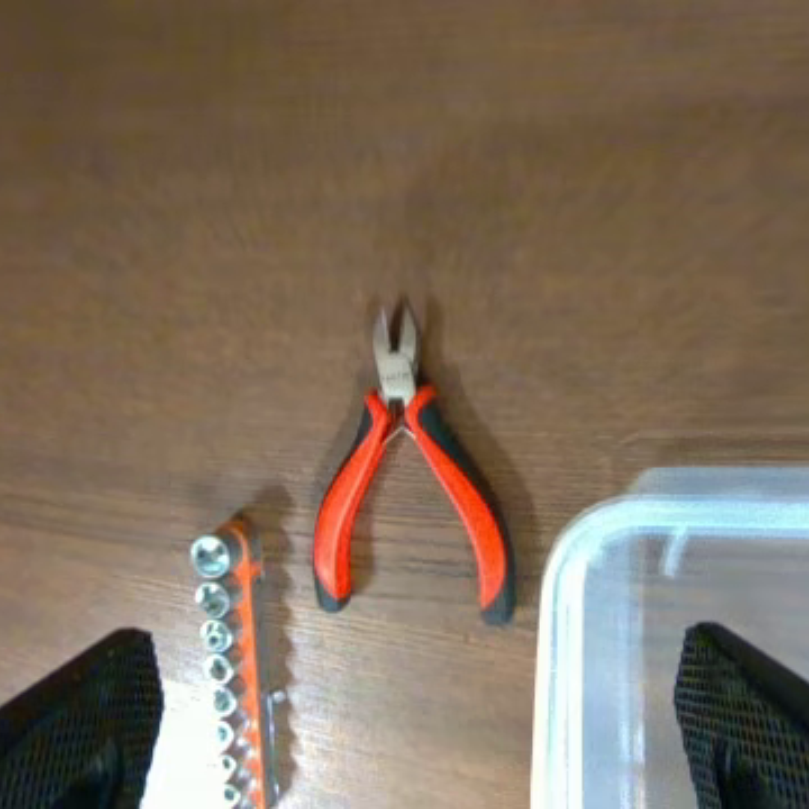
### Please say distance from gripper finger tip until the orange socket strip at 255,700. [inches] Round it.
Around 8 inches.

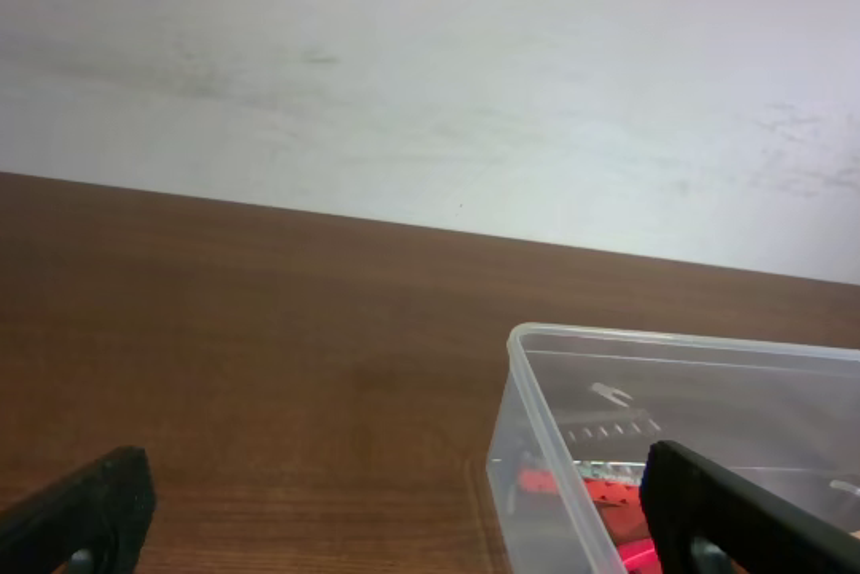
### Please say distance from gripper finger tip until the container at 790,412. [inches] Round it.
Around 14 inches.

